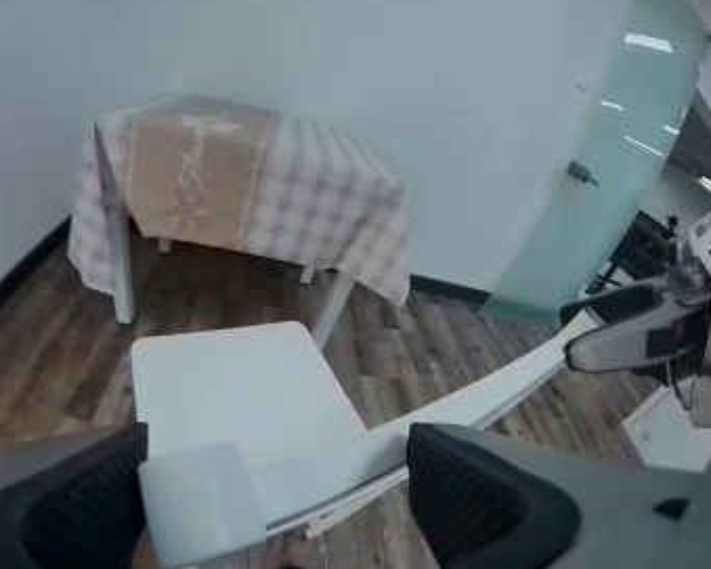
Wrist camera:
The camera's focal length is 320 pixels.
The backrest near (307, 471) is at a depth of 8.1 cm.
Looking at the spot at (187, 261) and the spot at (120, 381), the camera sits closer to the spot at (120, 381).
From where the picture was taken, the spot at (292, 160) is about 70.6 cm away.
